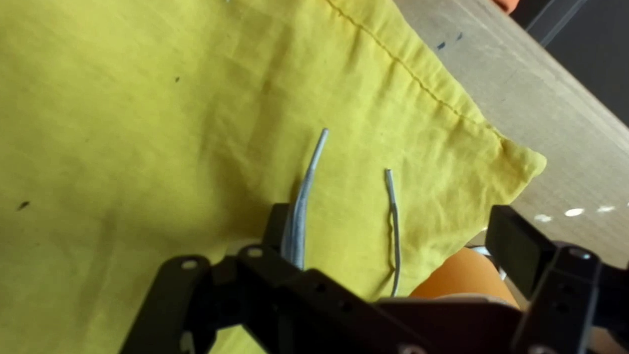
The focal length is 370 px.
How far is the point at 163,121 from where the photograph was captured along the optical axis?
0.523 feet

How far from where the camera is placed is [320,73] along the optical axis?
18.5 centimetres

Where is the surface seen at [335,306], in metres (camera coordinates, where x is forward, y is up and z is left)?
(0.084, -0.030, -0.005)

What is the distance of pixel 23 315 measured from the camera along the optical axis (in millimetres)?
143

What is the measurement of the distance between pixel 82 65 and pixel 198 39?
0.156 feet

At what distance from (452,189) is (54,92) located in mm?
204

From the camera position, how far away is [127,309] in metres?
0.154

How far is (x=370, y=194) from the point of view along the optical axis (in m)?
0.201

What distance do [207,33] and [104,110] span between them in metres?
0.056

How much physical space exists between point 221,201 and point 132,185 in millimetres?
38

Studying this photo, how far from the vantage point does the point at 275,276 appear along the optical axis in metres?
0.101

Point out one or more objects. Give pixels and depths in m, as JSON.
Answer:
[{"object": "yellow pillow", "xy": [147, 121], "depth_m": 0.156}, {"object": "grey shoelace", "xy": [298, 211], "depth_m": 0.179}]

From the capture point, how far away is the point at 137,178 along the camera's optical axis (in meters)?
0.156

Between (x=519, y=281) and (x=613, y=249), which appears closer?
(x=519, y=281)

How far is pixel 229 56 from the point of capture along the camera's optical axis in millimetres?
170

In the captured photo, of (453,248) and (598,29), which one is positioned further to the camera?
(598,29)

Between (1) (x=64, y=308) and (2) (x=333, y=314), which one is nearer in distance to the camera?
(2) (x=333, y=314)

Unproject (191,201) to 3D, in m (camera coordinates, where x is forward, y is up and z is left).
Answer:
(0.166, -0.011, 0.056)
